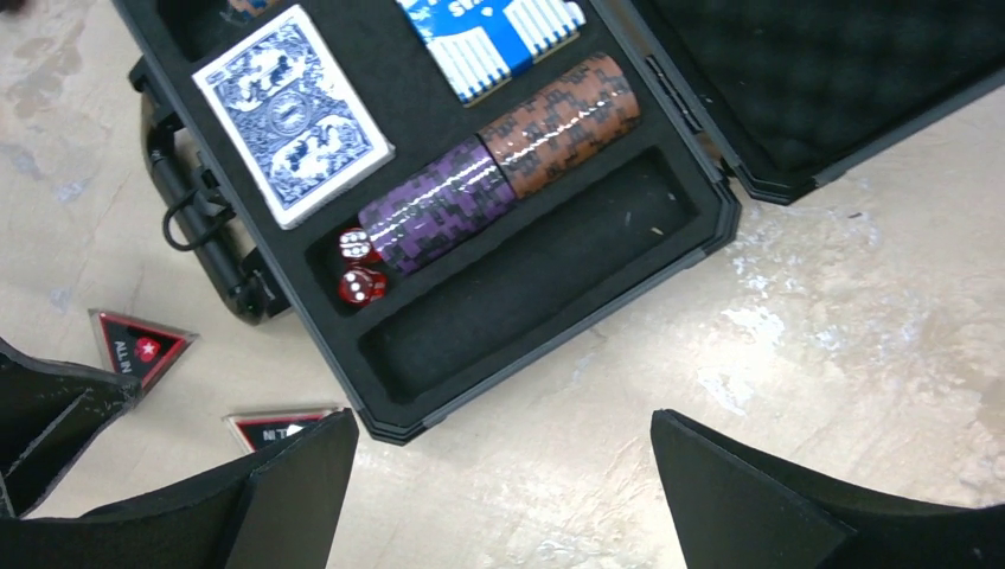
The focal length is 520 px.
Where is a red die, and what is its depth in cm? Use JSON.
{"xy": [364, 283], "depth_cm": 25.8}
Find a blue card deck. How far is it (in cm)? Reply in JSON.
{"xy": [312, 145], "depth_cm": 25.0}
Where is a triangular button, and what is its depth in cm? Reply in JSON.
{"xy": [141, 346], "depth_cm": 31.6}
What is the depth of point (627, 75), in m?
0.239
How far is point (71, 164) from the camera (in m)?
0.329
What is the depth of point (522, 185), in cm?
23.5
